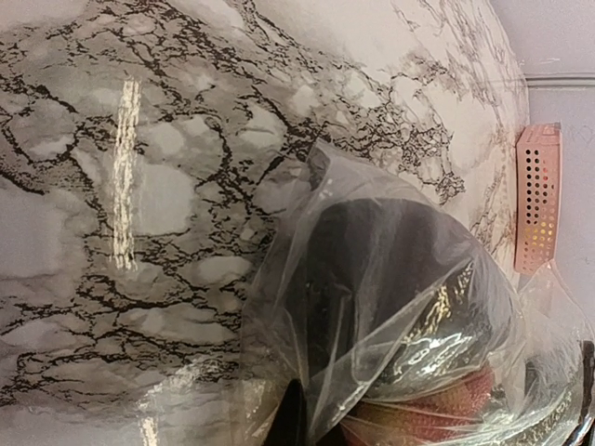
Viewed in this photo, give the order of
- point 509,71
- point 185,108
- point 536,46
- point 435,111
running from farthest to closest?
point 536,46, point 509,71, point 435,111, point 185,108

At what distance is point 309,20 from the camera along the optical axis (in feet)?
0.374

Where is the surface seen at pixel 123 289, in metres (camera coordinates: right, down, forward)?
(-0.052, 0.018, 0.080)

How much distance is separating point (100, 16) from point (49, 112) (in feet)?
0.104

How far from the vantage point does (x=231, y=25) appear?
0.301 ft

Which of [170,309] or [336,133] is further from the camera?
[336,133]

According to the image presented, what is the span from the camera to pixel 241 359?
11.2cm

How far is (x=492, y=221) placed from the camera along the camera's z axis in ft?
1.143

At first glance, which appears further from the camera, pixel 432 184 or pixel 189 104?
pixel 432 184

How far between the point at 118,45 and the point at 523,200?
0.607m

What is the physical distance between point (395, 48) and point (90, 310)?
19.5cm

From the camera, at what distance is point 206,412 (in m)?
0.103

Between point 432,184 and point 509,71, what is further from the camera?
point 509,71

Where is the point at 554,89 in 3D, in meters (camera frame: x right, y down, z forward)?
(0.650, -0.361, 0.576)

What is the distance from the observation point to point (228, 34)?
0.300ft

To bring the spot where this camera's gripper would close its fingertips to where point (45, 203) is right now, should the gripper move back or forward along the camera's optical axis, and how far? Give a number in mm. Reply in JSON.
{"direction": "back", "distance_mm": 31}

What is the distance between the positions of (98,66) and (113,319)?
0.073m

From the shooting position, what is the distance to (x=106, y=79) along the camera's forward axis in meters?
0.069

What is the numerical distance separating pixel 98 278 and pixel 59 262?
0.012 metres

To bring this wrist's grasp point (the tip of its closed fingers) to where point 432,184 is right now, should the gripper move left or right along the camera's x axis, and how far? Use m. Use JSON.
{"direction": "right", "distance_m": 0.090}

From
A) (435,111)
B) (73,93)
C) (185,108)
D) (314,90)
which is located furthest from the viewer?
(435,111)

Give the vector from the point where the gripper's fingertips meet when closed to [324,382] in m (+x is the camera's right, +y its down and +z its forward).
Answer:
(0.005, -0.008, -0.009)

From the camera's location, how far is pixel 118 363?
79 mm

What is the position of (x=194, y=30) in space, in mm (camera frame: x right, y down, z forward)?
(-35, -64, 83)

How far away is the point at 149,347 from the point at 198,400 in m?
0.030

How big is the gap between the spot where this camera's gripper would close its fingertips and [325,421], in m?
0.028

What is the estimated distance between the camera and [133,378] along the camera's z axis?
83 mm
